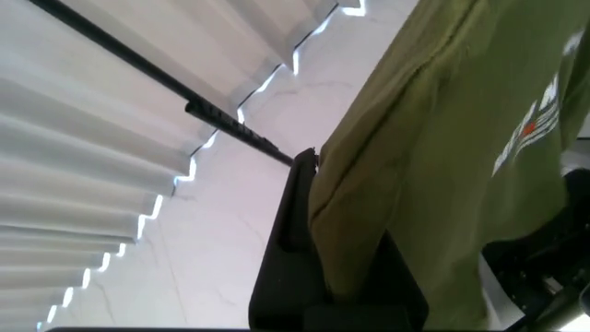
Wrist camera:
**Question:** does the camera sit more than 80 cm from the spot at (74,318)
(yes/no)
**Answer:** yes

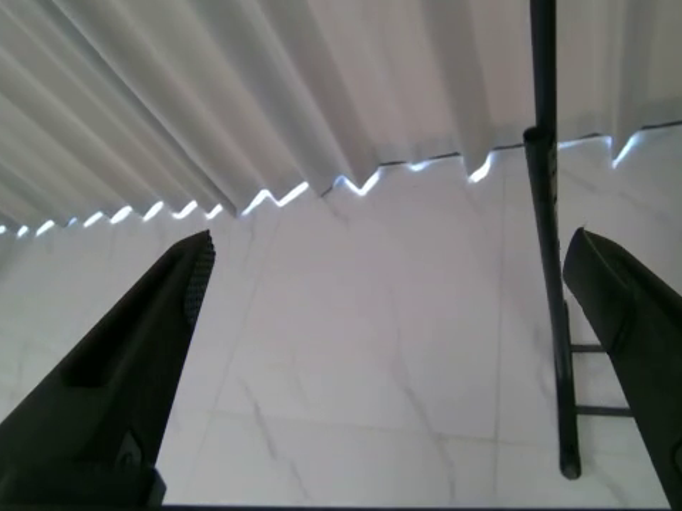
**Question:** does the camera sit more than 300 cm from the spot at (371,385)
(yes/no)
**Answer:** no

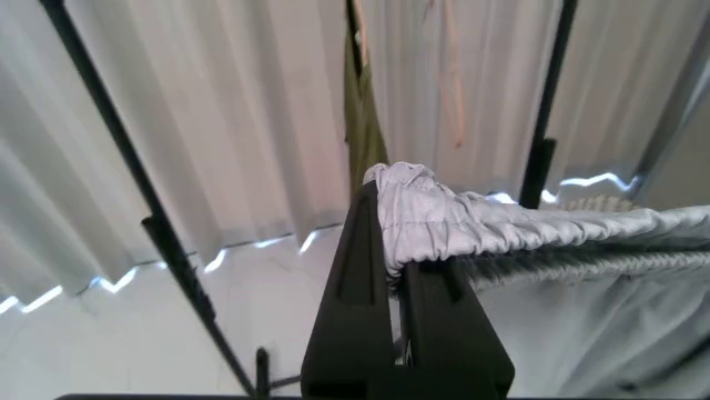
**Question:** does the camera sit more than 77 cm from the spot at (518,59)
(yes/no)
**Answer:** yes

